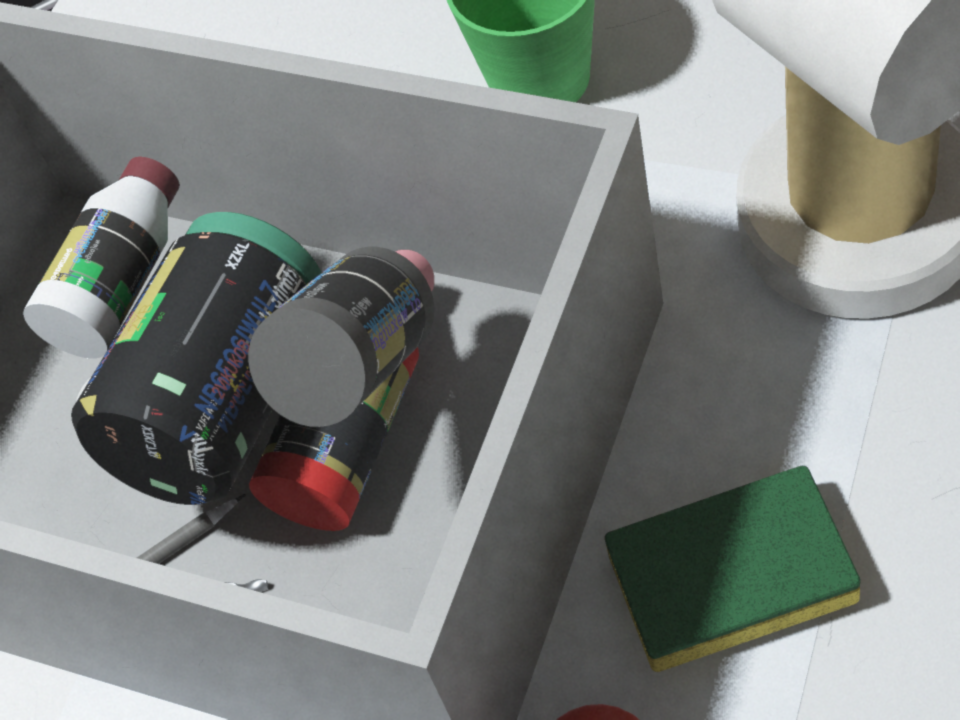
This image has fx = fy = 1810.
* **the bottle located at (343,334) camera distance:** 0.84 metres.
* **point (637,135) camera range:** 0.89 metres.
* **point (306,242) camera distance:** 1.08 metres.
